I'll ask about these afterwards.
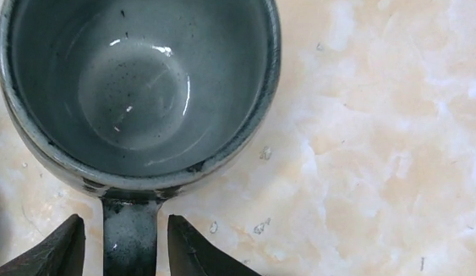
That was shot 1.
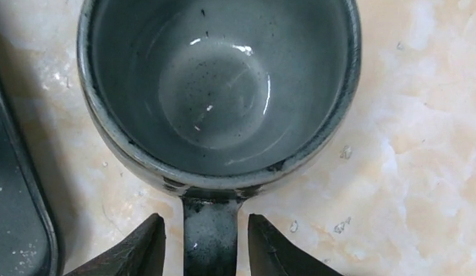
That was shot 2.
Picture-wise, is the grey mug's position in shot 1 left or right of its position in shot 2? Left
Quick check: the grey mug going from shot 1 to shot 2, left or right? Right
